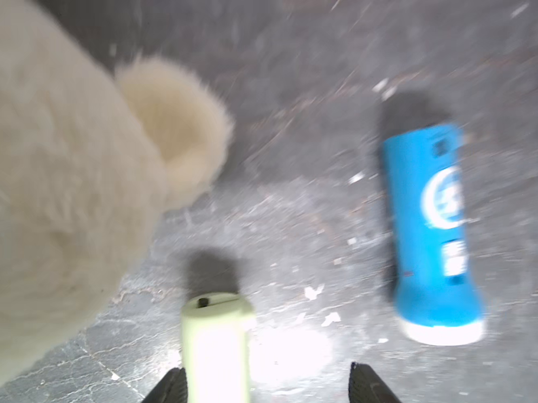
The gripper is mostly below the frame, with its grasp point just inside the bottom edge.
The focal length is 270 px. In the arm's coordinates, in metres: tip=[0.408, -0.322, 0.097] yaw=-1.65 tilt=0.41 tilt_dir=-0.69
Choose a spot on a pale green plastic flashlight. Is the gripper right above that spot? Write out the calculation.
Pale green plastic flashlight: pixel (217, 317)
Going straight down, the gripper lands at: (245, 317)
Error right in the picture ≈ -0.015 m
Error up in the picture ≈ 0.004 m
Picture right, in the arm's axes = (cos(yaw), sin(yaw)) = (cos(-1.65), sin(-1.65)) = (-0.079, -0.997)
Picture up, in the arm's axes = (-sin(yaw), cos(yaw)) = (0.997, -0.079)
Move = error right × picture right + error up × picture up = -0.015 × (-0.079, -0.997) + 0.004 × (0.997, -0.079) = (0.005, 0.015) m
New position = tip + move = (0.408, -0.322) + (0.005, 0.015) = (0.413, -0.307) m
Length of the move = √(0.005² + 0.015²) = 0.016 m
Lined up (within 0.02 m)? 0.016 < 0.02, so yes
